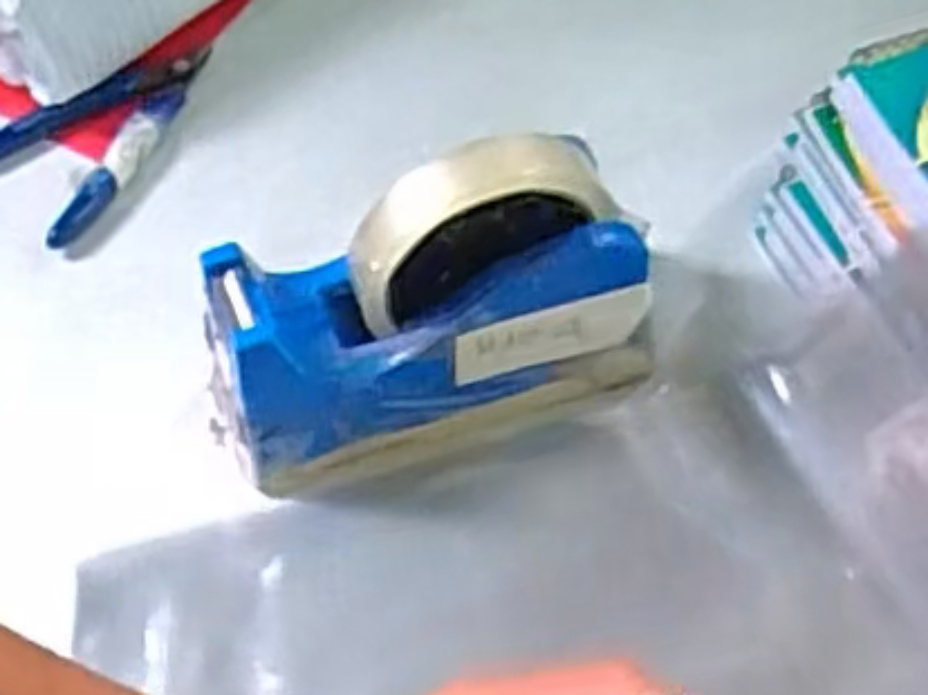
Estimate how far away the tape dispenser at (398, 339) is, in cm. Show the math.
Opposite edges: (212, 407), (648, 242)
Real size ~ 16.4 cm
Size in the image = sqrt((648 - 212)**2 + (407 - 242)**2) = 466 px
Focal length ~ 1360 px
Distance from the camera = focal length * real size / size in the image = 1360 * 16.4 / 466 = 47.9 cm
